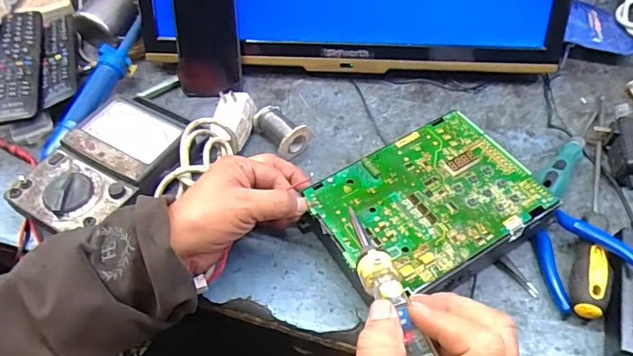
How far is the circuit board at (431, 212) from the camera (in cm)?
45.7
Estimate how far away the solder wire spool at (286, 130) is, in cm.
56.2
